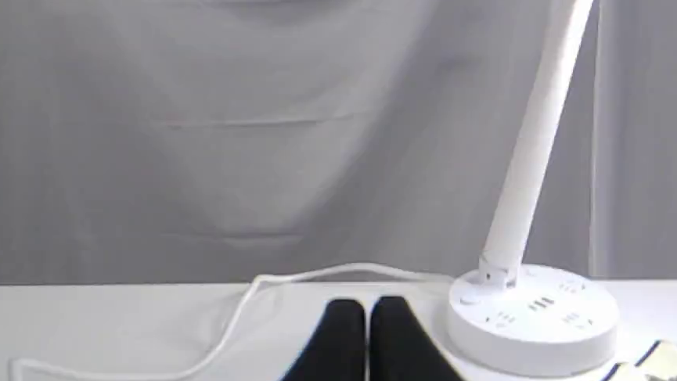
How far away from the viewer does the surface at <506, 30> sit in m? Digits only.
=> 1.38
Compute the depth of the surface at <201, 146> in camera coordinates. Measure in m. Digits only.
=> 1.50
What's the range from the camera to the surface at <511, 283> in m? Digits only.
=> 0.63
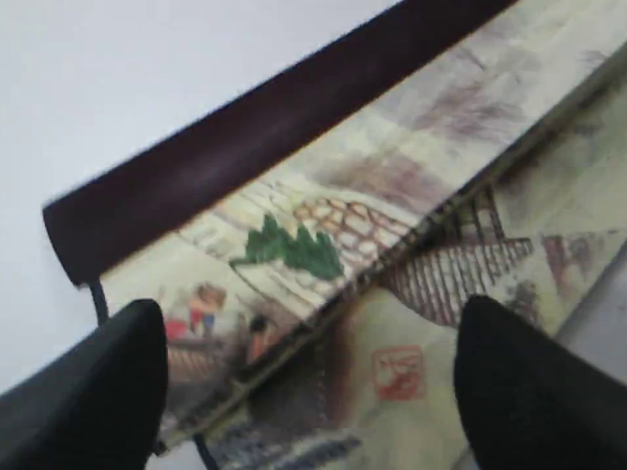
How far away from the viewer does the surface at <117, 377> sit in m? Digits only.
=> 0.09
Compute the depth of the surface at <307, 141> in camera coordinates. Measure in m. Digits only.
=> 0.17
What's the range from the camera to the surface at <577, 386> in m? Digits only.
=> 0.09
